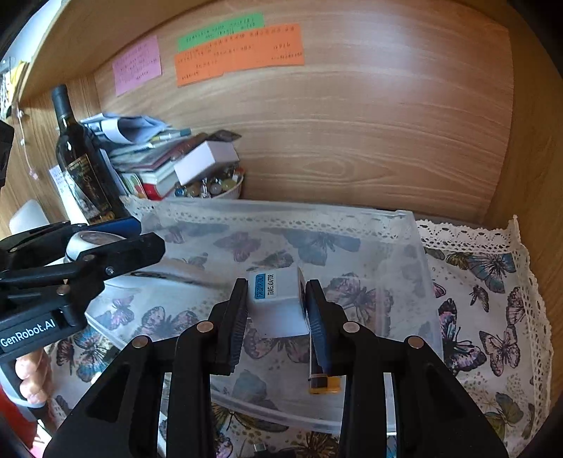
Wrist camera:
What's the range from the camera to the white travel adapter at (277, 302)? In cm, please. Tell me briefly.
About 10.2 cm.
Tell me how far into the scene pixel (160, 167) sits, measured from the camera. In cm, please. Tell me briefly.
About 27.0 cm from the camera.
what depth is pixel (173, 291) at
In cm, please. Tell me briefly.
Somewhere near 21.1 cm.
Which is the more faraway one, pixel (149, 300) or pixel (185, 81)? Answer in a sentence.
Pixel (185, 81) is the more distant one.
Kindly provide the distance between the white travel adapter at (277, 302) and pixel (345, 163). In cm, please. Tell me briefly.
approx 24.8 cm
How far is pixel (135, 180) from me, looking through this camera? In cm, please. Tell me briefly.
Looks like 27.3 cm.
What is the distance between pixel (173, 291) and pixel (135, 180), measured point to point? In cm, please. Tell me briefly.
Somewhere around 18.6 cm.
